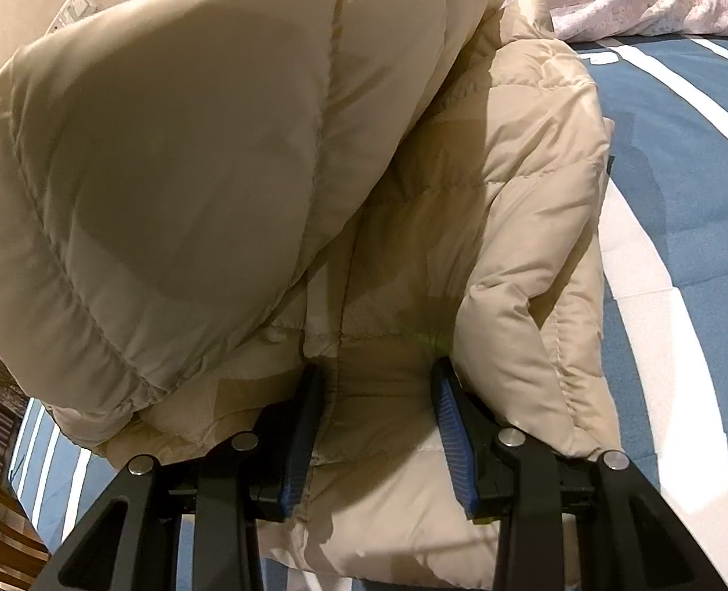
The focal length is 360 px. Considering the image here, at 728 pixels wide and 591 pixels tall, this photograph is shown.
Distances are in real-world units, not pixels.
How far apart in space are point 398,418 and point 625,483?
0.241 ft

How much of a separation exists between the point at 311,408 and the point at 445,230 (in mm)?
67

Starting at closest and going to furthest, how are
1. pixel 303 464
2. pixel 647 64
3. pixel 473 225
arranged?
pixel 303 464 < pixel 473 225 < pixel 647 64

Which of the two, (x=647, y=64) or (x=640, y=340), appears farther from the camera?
(x=647, y=64)

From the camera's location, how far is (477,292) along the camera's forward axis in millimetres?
84

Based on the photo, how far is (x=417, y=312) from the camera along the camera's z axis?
0.115 meters

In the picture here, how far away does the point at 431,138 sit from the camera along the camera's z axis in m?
0.110

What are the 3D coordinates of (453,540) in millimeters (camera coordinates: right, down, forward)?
(23, 66, 77)

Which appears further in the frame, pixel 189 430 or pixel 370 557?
pixel 189 430

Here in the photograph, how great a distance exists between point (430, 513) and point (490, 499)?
32 millimetres

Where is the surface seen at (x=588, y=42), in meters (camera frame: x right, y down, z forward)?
(0.237, -0.269, 0.252)

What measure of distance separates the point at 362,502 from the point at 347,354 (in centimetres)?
4.9

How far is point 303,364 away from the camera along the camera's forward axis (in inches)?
4.46

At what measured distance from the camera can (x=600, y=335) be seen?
85mm

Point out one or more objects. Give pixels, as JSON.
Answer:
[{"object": "jacket", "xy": [194, 150]}]

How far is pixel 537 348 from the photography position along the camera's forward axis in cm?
7.8

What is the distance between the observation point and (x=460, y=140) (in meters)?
0.106

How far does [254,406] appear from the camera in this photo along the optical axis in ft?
0.350
